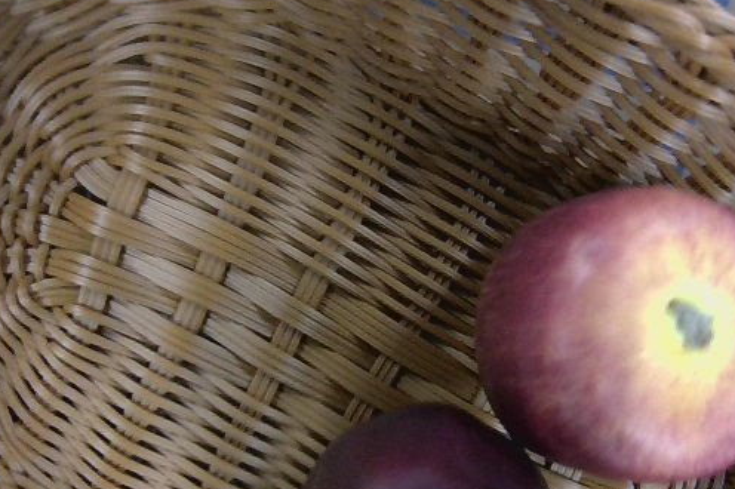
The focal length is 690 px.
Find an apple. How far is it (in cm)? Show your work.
Location: (640, 341)
Endpoints: (639, 187), (639, 480)
Size in pixels = 480 − 187 = 293 px
Physical size ≈ 6.9 cm
Distance = focal length × physical size ÷ size in pixels = 690 × 6.9 ÷ 293 = 16.2 cm
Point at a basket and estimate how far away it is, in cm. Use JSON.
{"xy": [228, 200], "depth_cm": 21.0}
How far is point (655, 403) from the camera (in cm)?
15.0
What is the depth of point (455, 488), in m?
0.143
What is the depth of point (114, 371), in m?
0.214
